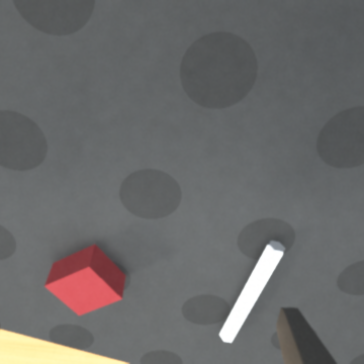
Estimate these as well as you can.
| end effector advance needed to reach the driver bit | 4.4 cm |
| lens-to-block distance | 16.9 cm |
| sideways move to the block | left 2.8 cm |
